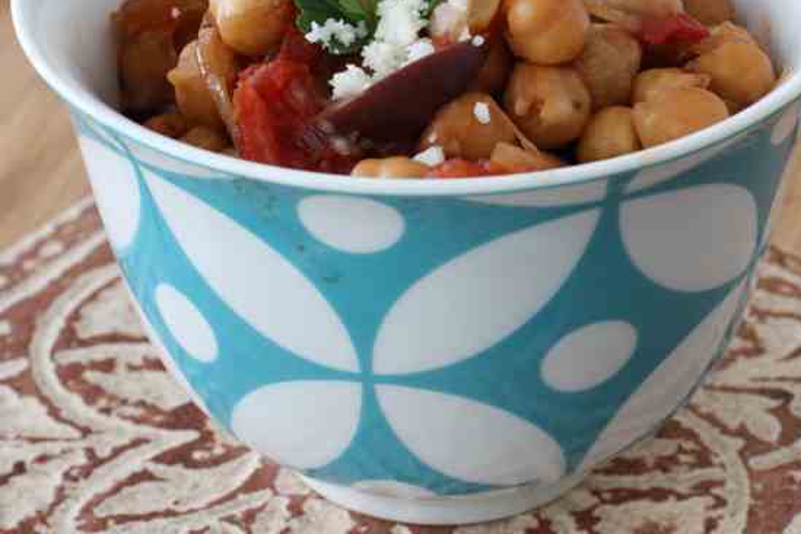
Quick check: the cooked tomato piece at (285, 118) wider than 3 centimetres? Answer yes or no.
No
